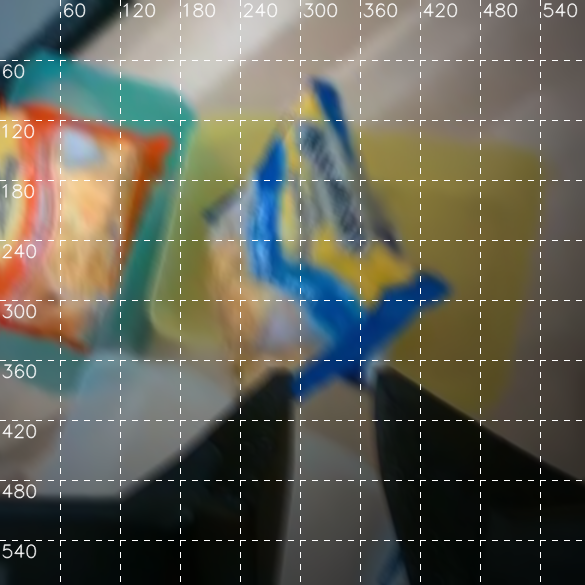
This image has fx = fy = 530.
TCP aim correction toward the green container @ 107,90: left 11.4 cm, up 6.5 cm
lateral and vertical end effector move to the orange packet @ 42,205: left 14.5 cm, up 0.4 cm
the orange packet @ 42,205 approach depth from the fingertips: 19.9 cm
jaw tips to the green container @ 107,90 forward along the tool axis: 23.9 cm
